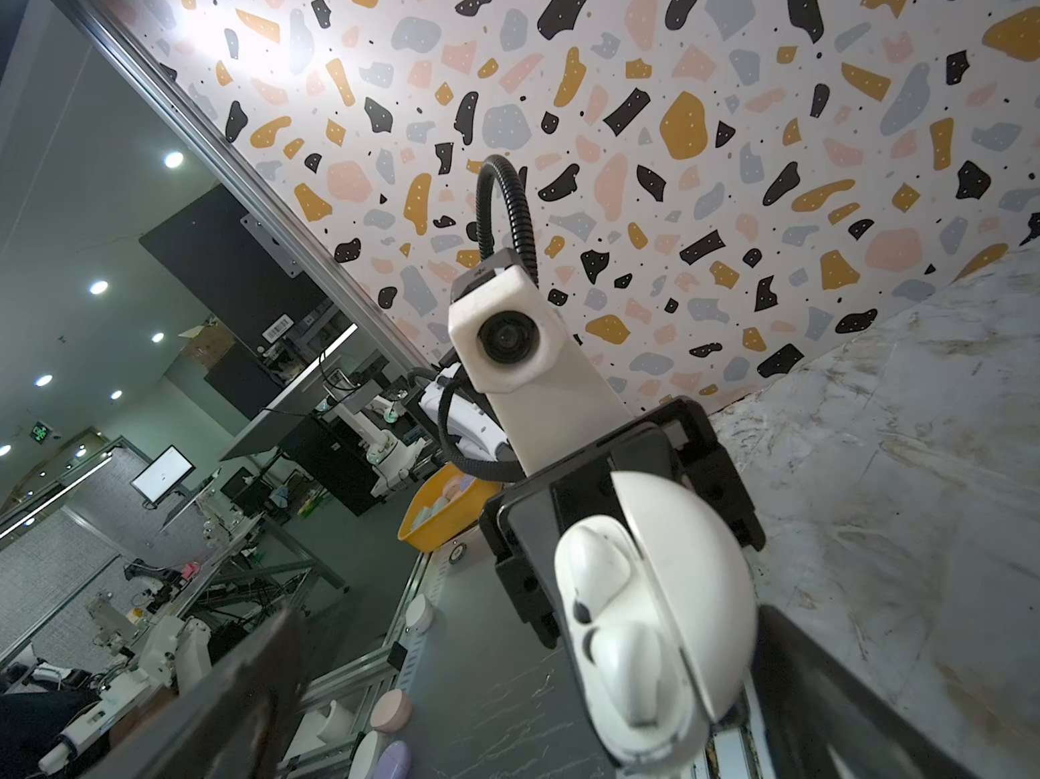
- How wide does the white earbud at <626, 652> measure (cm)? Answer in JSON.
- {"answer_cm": 1.1}
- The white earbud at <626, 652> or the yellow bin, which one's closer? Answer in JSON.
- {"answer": "white earbud"}
